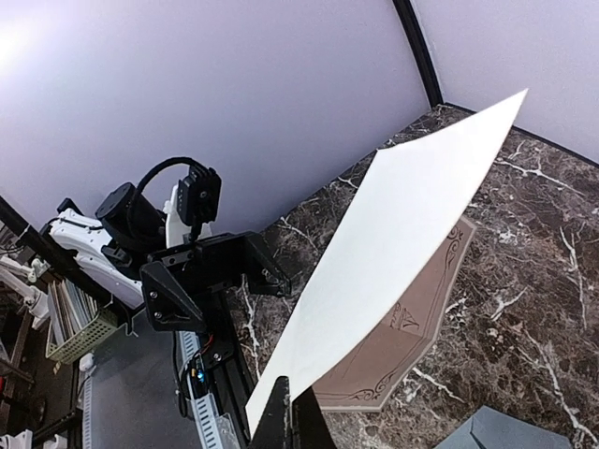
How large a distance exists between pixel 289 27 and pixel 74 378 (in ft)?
3.458

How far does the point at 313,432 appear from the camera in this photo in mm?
63

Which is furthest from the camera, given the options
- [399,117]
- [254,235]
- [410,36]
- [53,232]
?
[399,117]

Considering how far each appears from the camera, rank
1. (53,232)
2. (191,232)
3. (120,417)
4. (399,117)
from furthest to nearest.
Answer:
(399,117) > (120,417) > (53,232) > (191,232)

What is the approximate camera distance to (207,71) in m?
0.567

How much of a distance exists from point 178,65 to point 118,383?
70.1 centimetres

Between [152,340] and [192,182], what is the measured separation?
1.784 ft

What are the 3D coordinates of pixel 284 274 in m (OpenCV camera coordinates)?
(-0.006, 0.047, 0.304)

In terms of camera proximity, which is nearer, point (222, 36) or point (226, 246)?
point (226, 246)

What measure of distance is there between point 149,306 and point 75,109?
479mm

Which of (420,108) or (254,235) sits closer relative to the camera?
(254,235)

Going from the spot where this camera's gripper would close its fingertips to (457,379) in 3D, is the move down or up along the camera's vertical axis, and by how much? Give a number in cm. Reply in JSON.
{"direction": "down", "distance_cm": 14.1}

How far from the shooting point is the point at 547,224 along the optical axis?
0.391m

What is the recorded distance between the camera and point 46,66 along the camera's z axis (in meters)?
0.434

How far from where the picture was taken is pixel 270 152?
70.2 centimetres

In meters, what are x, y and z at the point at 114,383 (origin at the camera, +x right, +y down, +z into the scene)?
(-0.414, 0.373, 0.614)

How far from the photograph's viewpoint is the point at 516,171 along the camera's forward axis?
484 millimetres

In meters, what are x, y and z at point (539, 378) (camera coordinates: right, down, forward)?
(0.298, 0.183, 0.273)

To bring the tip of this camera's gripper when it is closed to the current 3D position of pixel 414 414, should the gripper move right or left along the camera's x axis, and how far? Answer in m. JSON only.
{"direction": "right", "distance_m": 0.152}

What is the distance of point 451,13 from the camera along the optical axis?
522 millimetres

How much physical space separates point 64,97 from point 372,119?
27.54 inches

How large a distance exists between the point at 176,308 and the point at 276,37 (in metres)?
0.561

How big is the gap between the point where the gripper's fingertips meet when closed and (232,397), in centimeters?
45.1

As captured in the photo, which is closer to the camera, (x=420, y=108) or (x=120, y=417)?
(x=120, y=417)

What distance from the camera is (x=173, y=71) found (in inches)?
21.35

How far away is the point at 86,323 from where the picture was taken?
712mm

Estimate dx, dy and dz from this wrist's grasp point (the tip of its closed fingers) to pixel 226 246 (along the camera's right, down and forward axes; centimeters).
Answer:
(-6.6, -3.0, 23.2)
